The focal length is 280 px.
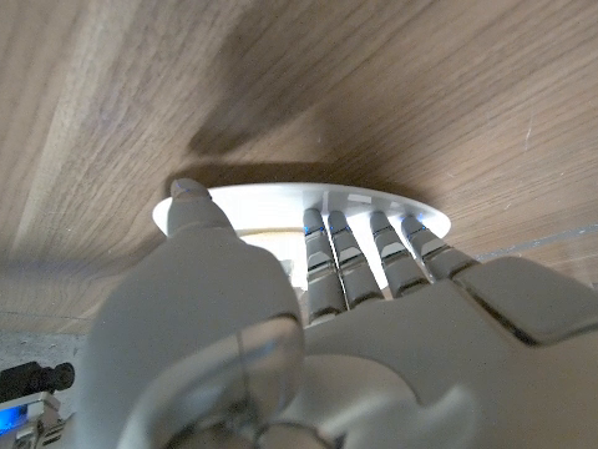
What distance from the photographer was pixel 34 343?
0.728 metres

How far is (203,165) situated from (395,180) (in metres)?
0.122

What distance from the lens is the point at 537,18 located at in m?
0.096

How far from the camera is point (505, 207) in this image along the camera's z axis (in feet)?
0.678

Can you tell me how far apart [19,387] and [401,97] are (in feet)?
0.973

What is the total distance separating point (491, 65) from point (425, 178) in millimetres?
76

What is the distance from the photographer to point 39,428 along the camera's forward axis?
0.664 ft

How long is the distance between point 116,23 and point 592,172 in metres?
0.273

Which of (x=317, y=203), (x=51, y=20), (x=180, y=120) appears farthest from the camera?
(x=317, y=203)

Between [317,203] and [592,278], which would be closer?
[317,203]

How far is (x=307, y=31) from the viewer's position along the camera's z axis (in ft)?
0.354

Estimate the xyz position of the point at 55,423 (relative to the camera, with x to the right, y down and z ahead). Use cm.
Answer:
(-16.7, 12.7, 21.1)

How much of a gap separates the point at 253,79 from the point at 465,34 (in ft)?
0.288

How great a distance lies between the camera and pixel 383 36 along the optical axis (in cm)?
10.7

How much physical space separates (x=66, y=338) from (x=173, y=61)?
0.898 m

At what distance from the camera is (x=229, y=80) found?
0.127 meters

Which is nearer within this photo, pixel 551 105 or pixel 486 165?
pixel 551 105

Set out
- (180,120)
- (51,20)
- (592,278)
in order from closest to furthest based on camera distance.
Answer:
(51,20), (180,120), (592,278)

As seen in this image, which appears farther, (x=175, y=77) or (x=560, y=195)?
(x=560, y=195)

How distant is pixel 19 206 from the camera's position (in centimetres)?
22.4

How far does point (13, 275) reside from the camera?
357mm

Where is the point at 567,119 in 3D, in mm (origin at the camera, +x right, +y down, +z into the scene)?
(142, -51, 132)

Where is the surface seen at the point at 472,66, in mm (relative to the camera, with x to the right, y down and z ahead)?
(76, -63, 114)
